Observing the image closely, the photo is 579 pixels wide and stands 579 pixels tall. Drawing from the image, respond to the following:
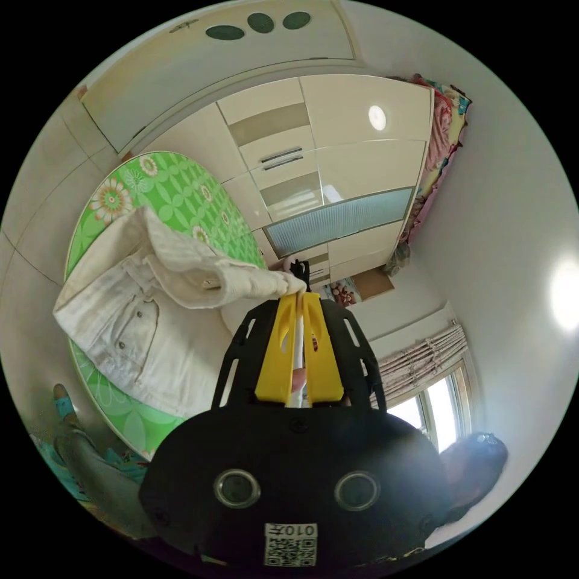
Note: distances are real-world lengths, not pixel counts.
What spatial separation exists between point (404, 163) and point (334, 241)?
1107 millimetres

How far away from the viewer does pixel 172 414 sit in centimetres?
20.1

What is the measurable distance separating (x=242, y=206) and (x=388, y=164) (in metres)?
1.262

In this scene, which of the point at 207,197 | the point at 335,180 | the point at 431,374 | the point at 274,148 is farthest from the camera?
the point at 431,374

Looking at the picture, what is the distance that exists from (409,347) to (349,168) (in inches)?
101.84

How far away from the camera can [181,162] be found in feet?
1.318

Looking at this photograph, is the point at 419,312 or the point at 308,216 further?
the point at 419,312

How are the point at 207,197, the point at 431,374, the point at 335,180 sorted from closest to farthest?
the point at 207,197, the point at 335,180, the point at 431,374

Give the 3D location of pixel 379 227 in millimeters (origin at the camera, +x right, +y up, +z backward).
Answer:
(1046, 798, -1762)

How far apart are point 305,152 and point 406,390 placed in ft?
10.085

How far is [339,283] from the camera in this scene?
2973 mm

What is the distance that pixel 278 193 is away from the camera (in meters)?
1.140

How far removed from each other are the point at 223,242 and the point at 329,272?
1996mm

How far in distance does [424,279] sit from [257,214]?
10.328ft

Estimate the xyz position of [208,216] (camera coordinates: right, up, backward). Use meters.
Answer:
(-0.304, 0.291, -0.550)

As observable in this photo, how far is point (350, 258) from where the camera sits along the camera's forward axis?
7.304ft

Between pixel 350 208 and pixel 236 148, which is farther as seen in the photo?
pixel 350 208

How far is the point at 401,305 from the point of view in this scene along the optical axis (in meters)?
2.609

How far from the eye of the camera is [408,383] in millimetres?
1968

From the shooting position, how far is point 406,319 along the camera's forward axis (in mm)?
2488

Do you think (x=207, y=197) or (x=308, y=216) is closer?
(x=207, y=197)

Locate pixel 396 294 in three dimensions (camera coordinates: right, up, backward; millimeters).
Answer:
(1896, 10, -2702)

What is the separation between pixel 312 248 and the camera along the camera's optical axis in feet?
6.012
